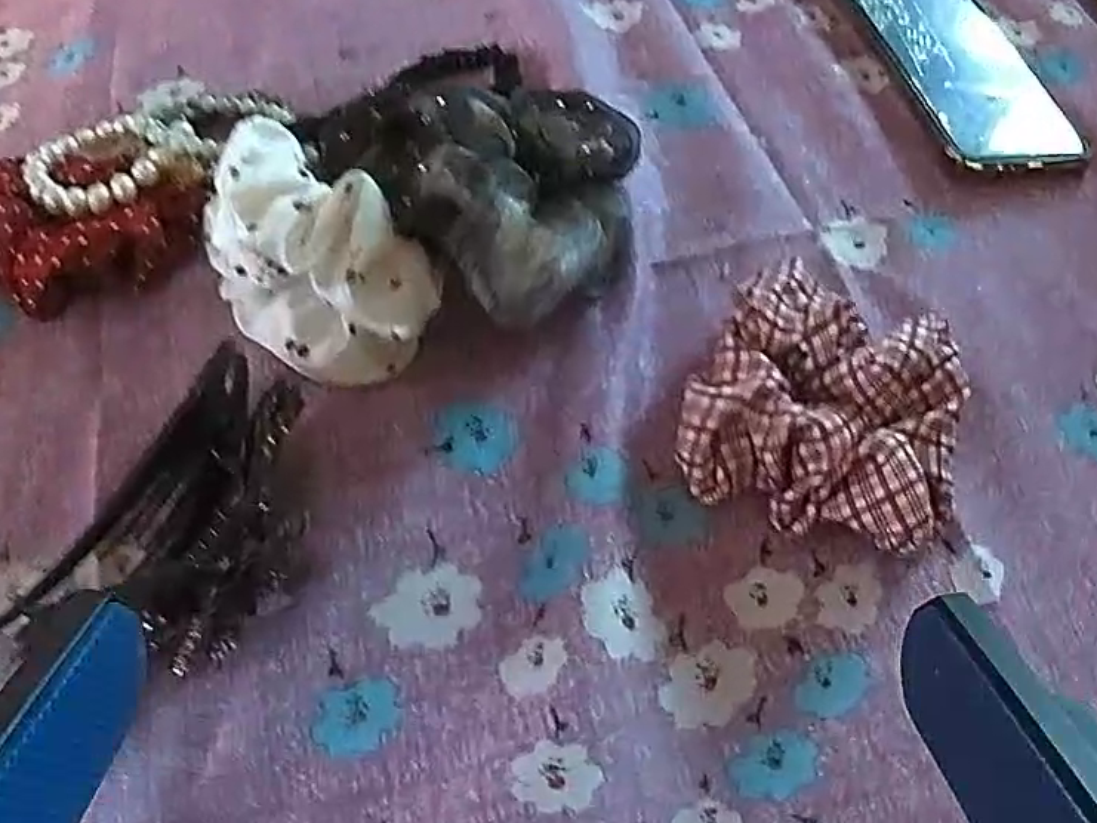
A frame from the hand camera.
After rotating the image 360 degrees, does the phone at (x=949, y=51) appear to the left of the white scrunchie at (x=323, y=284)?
no

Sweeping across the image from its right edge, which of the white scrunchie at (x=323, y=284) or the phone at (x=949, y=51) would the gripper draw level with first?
the phone

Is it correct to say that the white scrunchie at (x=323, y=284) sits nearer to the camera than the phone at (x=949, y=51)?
yes

